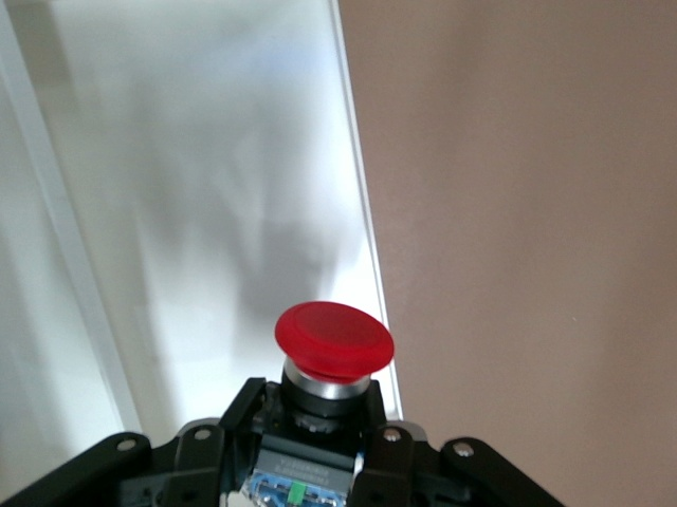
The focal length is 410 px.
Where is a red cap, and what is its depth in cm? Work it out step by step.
Position in the image: (334, 342)
Endpoints: (275, 333), (392, 351)
Apparent span = sqrt((392 - 275)^2 + (351 - 333)^2) = 118 px
True span ≈ 3.8 cm
Distance from the camera = focal length * true span / apparent span = 410 * 3.8 / 118 = 13.2 cm
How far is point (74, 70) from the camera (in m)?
0.193
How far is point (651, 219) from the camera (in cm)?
38.8
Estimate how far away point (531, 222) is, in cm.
38.0
